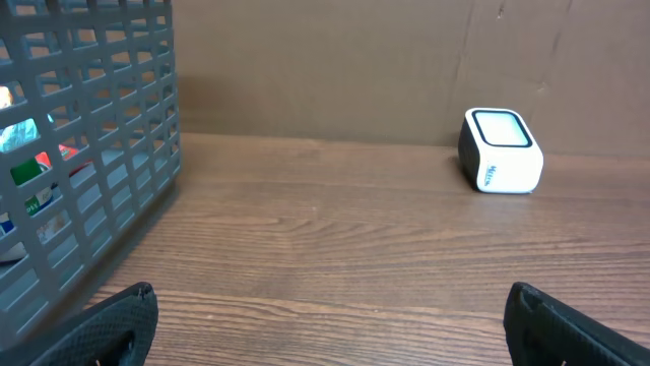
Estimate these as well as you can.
Of the point at (459, 271) and the point at (47, 242), the more remote from the camera is the point at (459, 271).
Looking at the point at (155, 272) and the point at (473, 76), the camera sits closer to the point at (155, 272).
When the point at (491, 277) and the point at (408, 115) are compared by camera distance, the farther is the point at (408, 115).
The point at (513, 259) has a depth from the camera of 35.7cm.
